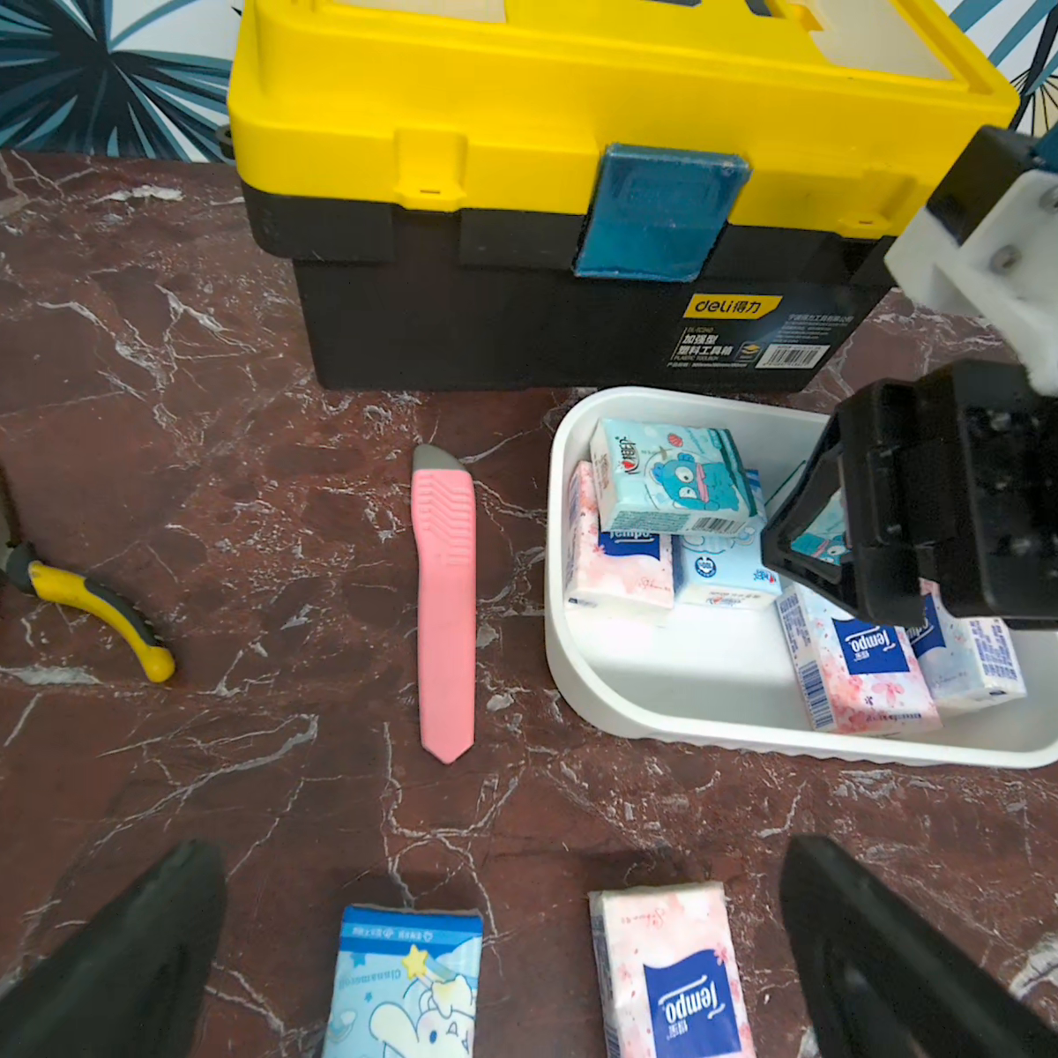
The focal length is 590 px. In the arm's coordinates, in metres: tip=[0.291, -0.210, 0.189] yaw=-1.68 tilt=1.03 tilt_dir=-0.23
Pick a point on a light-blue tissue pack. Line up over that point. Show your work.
Light-blue tissue pack: at (406, 986)
Going straight down, the gripper lands at: (419, 892)
Gap right in the picture: about -0.004 m
Gap up in the picture: about -0.027 m
Picture right, in the arm's axes = (cos(yaw), sin(yaw)) = (cos(-1.68), sin(-1.68)) = (-0.109, -0.994)
Picture up, in the arm's axes = (-sin(yaw), cos(yaw)) = (0.994, -0.109)
Move = gap right * picture right + gap up * picture up = -0.004 * (-0.109, -0.994) + (-0.027) * (0.994, -0.109) = (-0.026, 0.007) m
Goal = tip + move = (0.291, -0.210) + (-0.026, 0.007) = (0.265, -0.203) m
Length of the move = sqrt((-0.026)^2 + 0.007^2) = 0.027 m
Lined up before the move (within 0.02 m)? 0.027 >= 0.02, so no
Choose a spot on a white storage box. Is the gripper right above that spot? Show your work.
White storage box: at (688, 681)
Going straight down, the gripper lands at: (419, 892)
Gap right in the picture: about 0.130 m
Gap up in the picture: about 0.088 m
Picture right, in the arm's axes = (cos(yaw), sin(yaw)) = (cos(-1.68), sin(-1.68)) = (-0.109, -0.994)
Picture up, in the arm's axes = (-sin(yaw), cos(yaw)) = (0.994, -0.109)
Move = gap right * picture right + gap up * picture up = 0.130 * (-0.109, -0.994) + 0.088 * (0.994, -0.109) = (0.073, -0.139) m
Goal = tip + move = (0.291, -0.210) + (0.073, -0.139) = (0.364, -0.349) m
Length of the move = sqrt(0.073^2 + (-0.139)^2) = 0.157 m
Lined up (within 0.02 m)? 0.157 >= 0.02, so no
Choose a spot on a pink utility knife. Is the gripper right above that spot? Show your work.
Pink utility knife: at (446, 509)
Going straight down, the gripper lands at: (419, 892)
Gap right in the picture: about 0.003 m
Gap up in the picture: about 0.165 m
Picture right, in the arm's axes = (cos(yaw), sin(yaw)) = (cos(-1.68), sin(-1.68)) = (-0.109, -0.994)
Picture up, in the arm's axes = (-sin(yaw), cos(yaw)) = (0.994, -0.109)
Move = gap right * picture right + gap up * picture up = 0.003 * (-0.109, -0.994) + 0.165 * (0.994, -0.109) = (0.164, -0.021) m
Goal = tip + move = (0.291, -0.210) + (0.164, -0.021) = (0.455, -0.231) m
Length of the move = sqrt(0.164^2 + (-0.021)^2) = 0.165 m
Lined up (within 0.02 m)? 0.165 >= 0.02, so no
